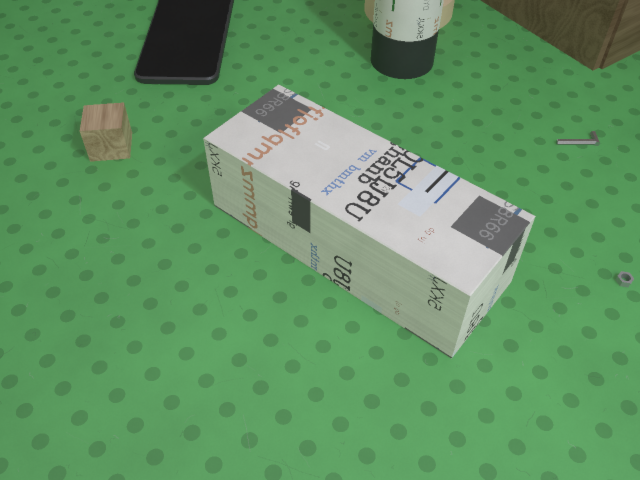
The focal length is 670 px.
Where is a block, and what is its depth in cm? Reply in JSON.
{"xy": [106, 131], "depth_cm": 52.1}
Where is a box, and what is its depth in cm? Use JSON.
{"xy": [368, 215], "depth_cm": 41.0}
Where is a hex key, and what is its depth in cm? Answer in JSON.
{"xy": [580, 141], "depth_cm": 55.5}
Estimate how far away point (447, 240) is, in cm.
39.8
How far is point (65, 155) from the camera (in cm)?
54.6
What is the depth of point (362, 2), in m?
0.70
